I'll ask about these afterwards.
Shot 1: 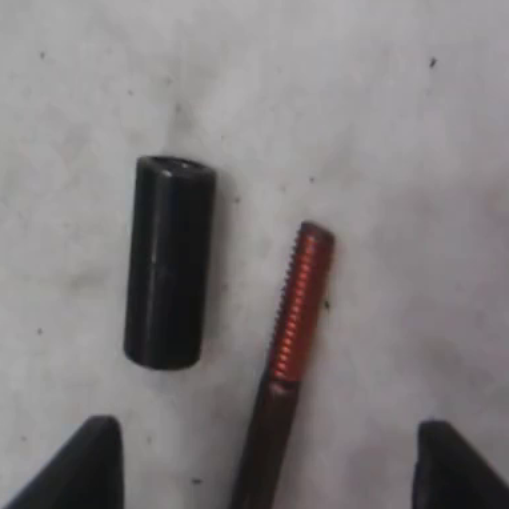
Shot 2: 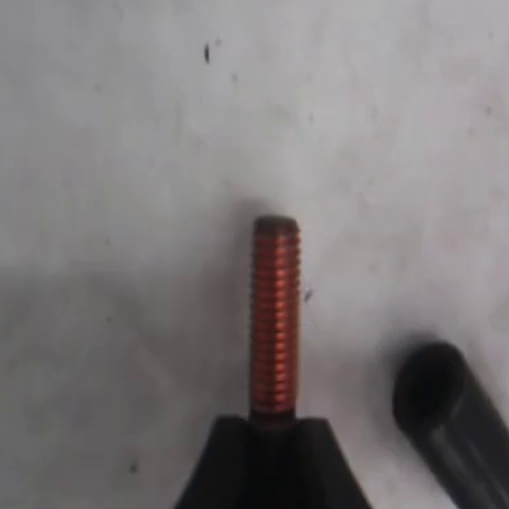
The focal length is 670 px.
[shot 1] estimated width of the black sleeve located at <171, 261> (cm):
1.5
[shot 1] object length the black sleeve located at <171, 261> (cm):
4.3
